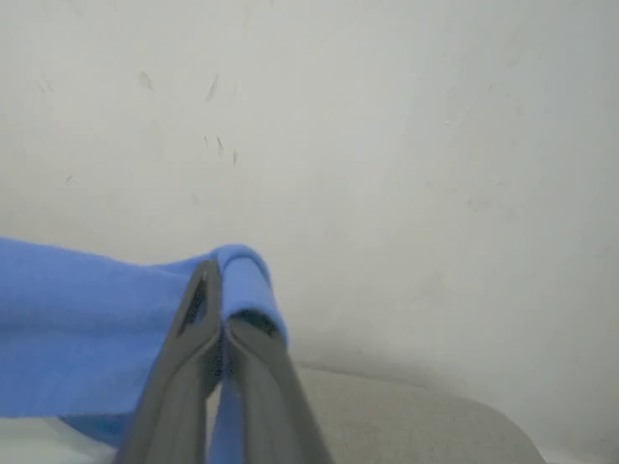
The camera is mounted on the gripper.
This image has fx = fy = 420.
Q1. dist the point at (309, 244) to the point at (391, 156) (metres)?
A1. 0.138

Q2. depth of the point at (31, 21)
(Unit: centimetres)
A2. 31.6

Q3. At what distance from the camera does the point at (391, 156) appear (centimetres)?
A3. 42.5

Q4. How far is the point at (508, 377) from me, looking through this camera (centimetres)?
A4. 68.4

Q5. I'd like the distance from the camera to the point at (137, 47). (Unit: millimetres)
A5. 340

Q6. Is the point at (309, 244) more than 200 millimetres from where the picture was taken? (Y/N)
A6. Y

